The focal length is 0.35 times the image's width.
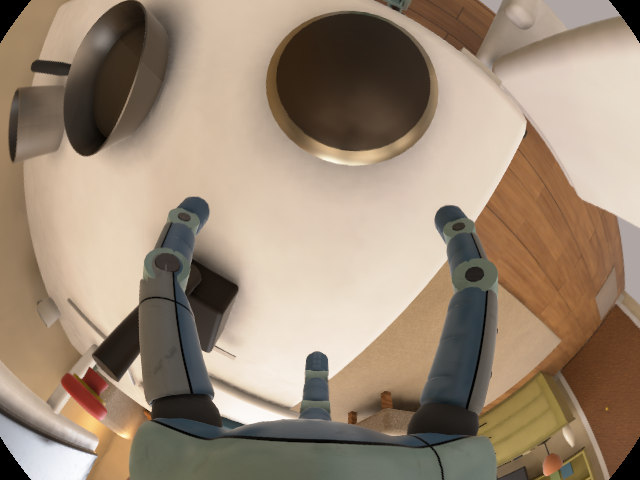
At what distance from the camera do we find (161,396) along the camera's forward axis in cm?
3.4

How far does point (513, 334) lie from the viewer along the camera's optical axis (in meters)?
1.18

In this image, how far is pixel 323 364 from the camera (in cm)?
15.4

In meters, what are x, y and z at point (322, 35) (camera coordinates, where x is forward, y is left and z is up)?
(0.092, -0.001, 0.116)

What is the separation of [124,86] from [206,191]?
18.2 cm

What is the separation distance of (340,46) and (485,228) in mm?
1176

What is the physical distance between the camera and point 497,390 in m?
1.53

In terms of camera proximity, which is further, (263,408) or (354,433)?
(263,408)

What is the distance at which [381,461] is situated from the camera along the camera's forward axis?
0.059ft

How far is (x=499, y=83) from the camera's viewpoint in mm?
155

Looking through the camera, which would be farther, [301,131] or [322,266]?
[322,266]

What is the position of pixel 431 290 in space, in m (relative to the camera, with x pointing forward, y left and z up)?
(1.073, -0.586, -0.266)

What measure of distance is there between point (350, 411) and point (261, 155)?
89.04 inches

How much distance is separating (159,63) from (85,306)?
0.60m

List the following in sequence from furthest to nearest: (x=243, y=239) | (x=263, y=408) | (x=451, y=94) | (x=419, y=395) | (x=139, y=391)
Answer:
1. (x=419, y=395)
2. (x=139, y=391)
3. (x=263, y=408)
4. (x=243, y=239)
5. (x=451, y=94)

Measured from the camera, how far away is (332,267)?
21.7cm

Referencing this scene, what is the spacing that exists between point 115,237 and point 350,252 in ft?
1.07

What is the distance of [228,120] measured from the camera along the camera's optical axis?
170mm

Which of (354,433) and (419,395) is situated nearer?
(354,433)

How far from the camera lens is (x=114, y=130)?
0.419 feet

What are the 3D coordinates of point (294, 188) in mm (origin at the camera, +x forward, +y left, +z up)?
(190, 22, 44)

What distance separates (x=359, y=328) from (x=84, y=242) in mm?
483

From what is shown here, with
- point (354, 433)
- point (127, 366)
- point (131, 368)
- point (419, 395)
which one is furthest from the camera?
point (419, 395)
